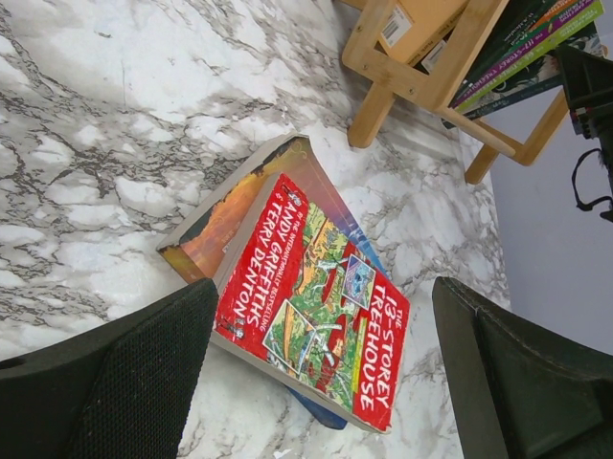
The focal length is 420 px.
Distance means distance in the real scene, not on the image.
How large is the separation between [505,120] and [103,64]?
2.679 feet

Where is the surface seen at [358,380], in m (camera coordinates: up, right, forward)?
(-0.122, 0.043, 0.332)

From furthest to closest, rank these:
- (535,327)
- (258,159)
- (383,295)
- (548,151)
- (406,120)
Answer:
(548,151)
(406,120)
(383,295)
(258,159)
(535,327)

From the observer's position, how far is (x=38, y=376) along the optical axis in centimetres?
6.7

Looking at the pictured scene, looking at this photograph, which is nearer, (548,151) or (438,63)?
(438,63)

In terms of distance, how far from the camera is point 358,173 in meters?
0.470

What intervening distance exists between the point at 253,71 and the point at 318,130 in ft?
0.292

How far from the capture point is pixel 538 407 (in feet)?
0.230

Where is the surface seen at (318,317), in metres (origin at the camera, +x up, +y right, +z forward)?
(-0.067, 0.010, 0.314)

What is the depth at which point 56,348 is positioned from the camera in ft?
0.285

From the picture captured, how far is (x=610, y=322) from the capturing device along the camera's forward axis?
69.4 centimetres

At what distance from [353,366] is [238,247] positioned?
14.0 centimetres

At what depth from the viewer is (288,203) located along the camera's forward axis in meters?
0.313

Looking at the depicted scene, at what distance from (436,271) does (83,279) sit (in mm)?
448

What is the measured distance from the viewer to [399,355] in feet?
1.234

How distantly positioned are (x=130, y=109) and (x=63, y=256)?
106 mm

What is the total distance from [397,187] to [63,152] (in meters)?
0.378

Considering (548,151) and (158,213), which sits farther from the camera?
(548,151)

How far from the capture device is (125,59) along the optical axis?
0.290m

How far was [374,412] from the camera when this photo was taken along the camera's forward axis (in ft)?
1.098

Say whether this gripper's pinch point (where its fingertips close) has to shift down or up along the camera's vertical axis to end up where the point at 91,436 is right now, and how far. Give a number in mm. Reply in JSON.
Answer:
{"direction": "down", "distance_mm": 17}

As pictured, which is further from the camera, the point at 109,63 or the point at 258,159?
the point at 258,159

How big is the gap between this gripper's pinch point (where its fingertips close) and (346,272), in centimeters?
20.1

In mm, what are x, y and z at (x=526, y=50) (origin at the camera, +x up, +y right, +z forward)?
(201, 246, 444)

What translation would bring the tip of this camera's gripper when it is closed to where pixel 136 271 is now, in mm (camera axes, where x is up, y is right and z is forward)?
(-6, -112, 119)

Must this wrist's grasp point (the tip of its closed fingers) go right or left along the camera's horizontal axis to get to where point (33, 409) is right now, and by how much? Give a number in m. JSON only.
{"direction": "left", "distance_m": 0.046}

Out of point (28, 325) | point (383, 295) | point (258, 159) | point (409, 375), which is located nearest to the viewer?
point (28, 325)
